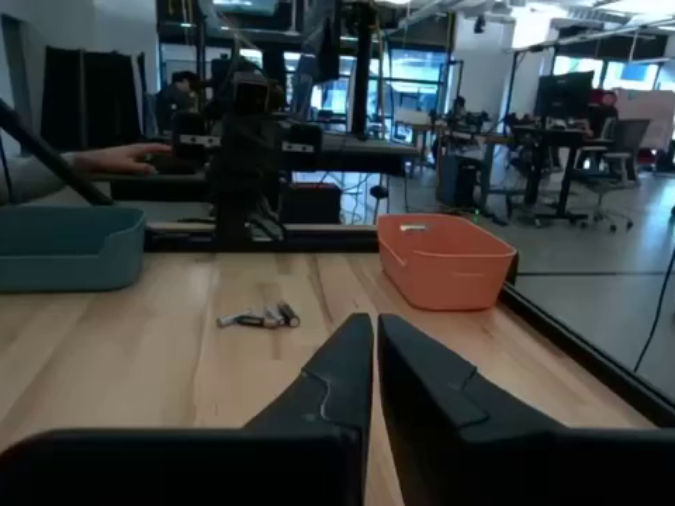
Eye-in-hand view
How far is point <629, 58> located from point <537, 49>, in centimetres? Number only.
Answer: 95.5
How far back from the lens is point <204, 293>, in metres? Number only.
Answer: 0.581
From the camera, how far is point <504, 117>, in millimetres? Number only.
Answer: 4856
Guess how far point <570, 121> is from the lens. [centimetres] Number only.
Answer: 425.0
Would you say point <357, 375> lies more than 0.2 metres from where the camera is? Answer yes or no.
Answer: No.
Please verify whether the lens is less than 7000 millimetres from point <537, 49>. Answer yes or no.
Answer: Yes.
